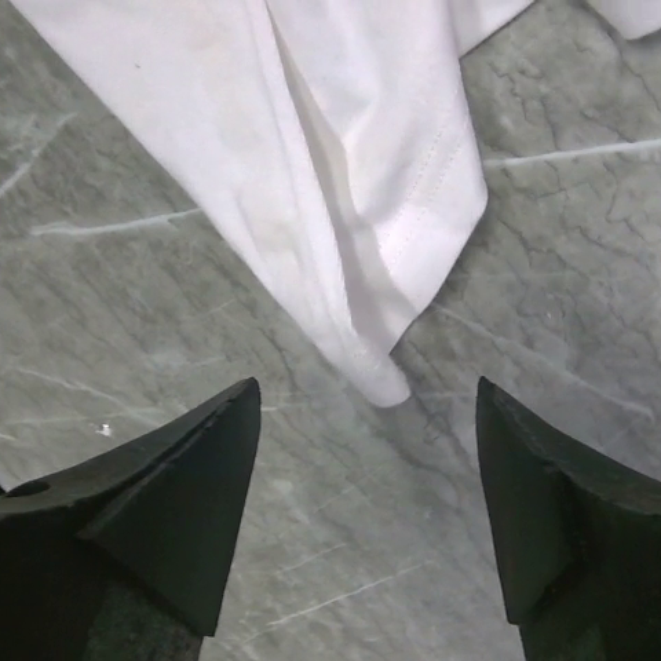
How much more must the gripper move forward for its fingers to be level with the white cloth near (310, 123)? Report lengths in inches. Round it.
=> approximately 3 inches
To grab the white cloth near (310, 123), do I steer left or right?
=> left
